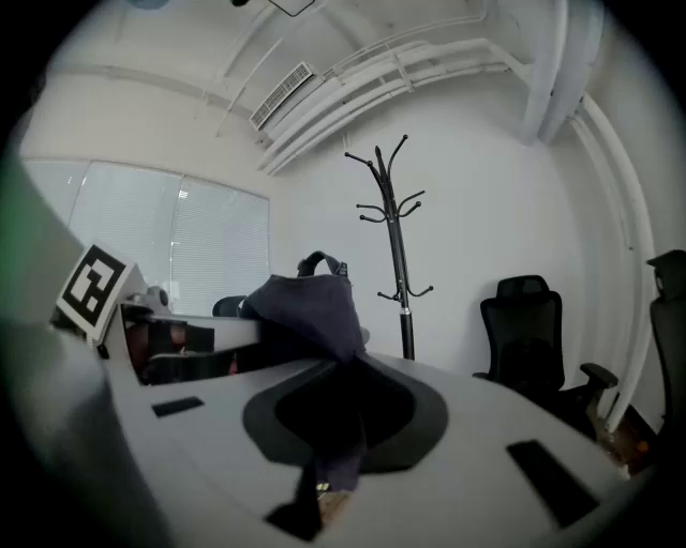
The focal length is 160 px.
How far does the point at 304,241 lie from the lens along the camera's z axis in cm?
191.0

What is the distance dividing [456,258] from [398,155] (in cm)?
104.5

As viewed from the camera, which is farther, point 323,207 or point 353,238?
point 323,207

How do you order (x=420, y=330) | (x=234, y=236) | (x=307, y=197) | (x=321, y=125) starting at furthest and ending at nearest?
(x=307, y=197) → (x=234, y=236) → (x=321, y=125) → (x=420, y=330)

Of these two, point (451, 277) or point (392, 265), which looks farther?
point (392, 265)

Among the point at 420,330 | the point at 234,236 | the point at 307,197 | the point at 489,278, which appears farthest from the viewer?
the point at 307,197

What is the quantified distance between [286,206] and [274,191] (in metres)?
0.276

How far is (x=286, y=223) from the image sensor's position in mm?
2100

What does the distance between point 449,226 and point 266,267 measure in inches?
75.78

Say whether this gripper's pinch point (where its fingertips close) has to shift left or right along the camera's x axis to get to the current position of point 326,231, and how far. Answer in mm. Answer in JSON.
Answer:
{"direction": "left", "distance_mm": 208}

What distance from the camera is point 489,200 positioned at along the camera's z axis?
86.4cm

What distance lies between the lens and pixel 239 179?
169.3 cm

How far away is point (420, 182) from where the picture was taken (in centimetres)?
115.3

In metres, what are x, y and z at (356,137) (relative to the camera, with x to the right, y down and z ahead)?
(0.117, -1.539, 1.538)

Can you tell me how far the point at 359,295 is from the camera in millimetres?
1471

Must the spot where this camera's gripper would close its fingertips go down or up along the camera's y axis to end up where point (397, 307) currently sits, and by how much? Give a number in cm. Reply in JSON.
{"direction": "down", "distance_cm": 24.1}

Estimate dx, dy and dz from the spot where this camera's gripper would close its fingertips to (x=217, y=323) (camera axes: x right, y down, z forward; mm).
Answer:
(-92, -13, -4)

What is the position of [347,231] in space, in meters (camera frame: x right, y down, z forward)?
(0.017, -0.394, 1.564)

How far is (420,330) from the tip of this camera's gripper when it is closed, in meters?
1.257

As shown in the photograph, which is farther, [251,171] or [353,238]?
[251,171]

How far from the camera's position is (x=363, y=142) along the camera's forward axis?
4.847ft

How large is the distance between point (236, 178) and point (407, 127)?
2.052 meters

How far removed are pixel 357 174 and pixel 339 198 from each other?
0.310m

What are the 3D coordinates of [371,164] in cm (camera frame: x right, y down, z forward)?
(8.6, -36.6, 48.9)

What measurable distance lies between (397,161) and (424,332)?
4.874 ft

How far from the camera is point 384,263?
1340 mm

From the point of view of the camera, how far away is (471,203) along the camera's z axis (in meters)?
0.942
